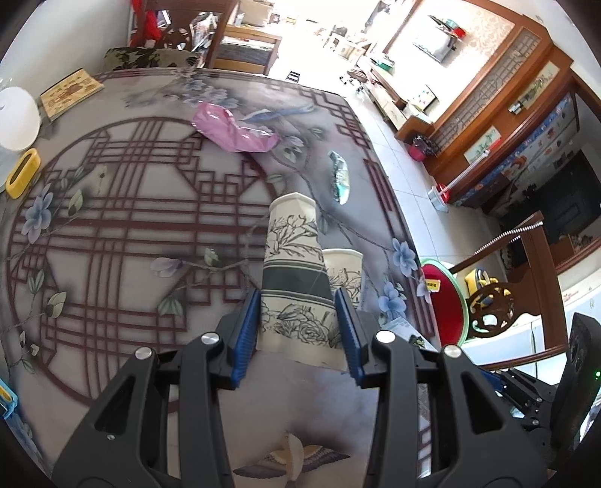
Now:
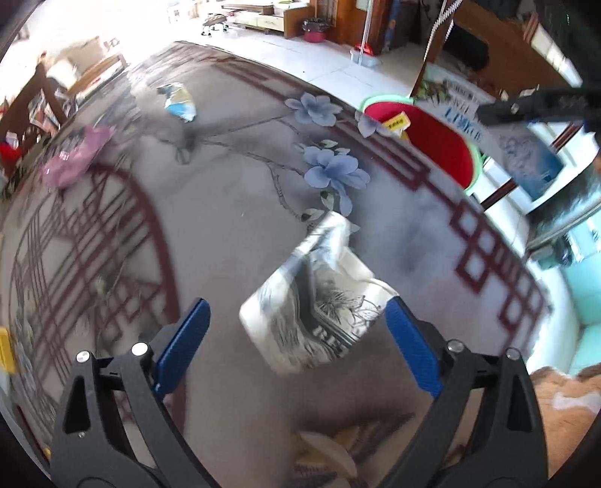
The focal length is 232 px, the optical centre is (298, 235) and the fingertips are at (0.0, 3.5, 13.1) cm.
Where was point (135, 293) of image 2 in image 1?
[244, 288]
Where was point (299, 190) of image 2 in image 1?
[372, 305]
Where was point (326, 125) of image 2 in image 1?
[404, 275]
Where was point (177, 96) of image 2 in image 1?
[344, 179]
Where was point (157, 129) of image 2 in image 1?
[311, 181]
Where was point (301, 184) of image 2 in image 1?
[375, 302]
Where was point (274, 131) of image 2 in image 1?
[378, 256]
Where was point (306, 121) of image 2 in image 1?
[396, 264]
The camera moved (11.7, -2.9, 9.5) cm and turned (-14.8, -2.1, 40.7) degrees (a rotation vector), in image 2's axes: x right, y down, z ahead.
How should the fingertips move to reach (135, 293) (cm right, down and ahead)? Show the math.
Match in image 1: (244, 288)
Lens distortion: too large to triangulate
Depth: about 15.5 cm
Right of the camera: about -13.8 cm
Down from the camera: about 4.9 cm
Offset = (right, down, depth) - fingertips = (-13.8, 4.9, 15.5) - (0.0, 3.5, 13.1) = (-13.8, 1.4, 2.4) cm
Between the fingers? no
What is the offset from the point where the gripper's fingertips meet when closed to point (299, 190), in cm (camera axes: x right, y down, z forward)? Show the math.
Match in image 1: (372, 305)
Lens distortion: too large to triangulate
Depth: about 19.0 cm
Right of the camera = (x - centre x) * depth / focal length = (299 - 298) * 19.0 / 232 = 0.1 cm
Down from the camera = (y - centre y) * depth / focal length = (190 - 235) * 19.0 / 232 = -3.7 cm
Offset = (right, down, depth) - fingertips = (0.1, -3.7, 19.0) - (0.0, 3.5, 13.1) = (0.1, -7.2, 5.9) cm
Between the fingers? no
